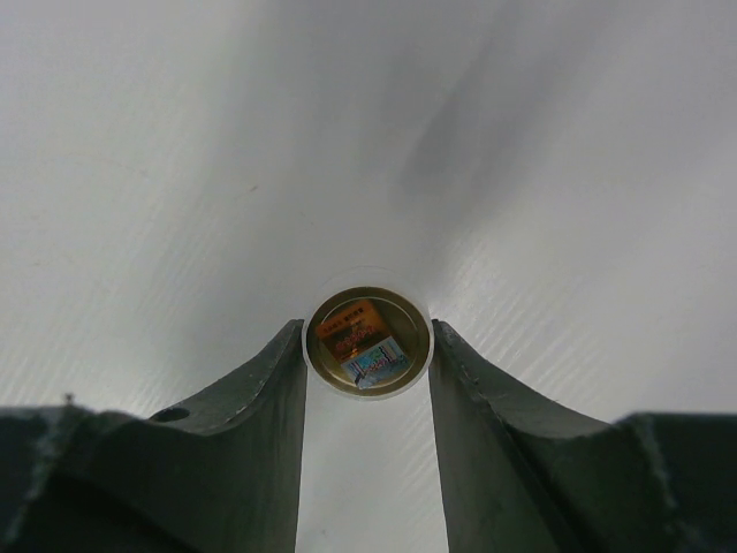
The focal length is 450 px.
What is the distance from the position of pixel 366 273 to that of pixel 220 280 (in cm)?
6.4

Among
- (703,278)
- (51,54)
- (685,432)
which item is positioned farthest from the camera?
(703,278)

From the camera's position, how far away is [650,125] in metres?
0.173

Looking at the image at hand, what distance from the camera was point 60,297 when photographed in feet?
0.657

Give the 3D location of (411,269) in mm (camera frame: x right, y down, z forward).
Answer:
(16, -4, 193)

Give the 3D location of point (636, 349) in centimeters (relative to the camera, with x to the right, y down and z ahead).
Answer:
(12.0, 3.2, 20.3)

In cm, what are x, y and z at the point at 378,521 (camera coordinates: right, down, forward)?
(0.2, 12.9, 23.8)

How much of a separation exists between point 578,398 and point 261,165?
178mm

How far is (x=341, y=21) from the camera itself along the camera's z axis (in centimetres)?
16.4

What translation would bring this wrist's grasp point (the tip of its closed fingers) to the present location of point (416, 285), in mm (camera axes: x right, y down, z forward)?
(20, -14, 46)

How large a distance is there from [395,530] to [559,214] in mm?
182

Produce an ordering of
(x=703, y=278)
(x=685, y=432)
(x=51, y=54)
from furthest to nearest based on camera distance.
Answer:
(x=703, y=278)
(x=51, y=54)
(x=685, y=432)

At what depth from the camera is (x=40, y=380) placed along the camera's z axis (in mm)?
214

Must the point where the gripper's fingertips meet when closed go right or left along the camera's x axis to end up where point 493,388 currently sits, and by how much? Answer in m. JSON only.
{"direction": "right", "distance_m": 0.025}

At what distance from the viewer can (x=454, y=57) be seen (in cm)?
16.7

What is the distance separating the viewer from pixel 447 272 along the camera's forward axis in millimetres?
193

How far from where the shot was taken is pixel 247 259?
19.3 centimetres

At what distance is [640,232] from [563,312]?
46 mm

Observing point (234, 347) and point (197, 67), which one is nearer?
point (197, 67)

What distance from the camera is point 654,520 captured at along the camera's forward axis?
0.031 metres

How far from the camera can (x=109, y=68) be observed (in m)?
0.170

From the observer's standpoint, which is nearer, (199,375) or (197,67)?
(197,67)

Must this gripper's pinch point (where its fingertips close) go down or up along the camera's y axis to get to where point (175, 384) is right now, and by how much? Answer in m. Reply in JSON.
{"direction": "down", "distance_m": 0.033}

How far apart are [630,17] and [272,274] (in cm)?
16.9

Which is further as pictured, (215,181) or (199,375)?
(199,375)

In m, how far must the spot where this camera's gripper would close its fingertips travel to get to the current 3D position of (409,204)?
0.061

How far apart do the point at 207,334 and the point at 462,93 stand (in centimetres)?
14.9
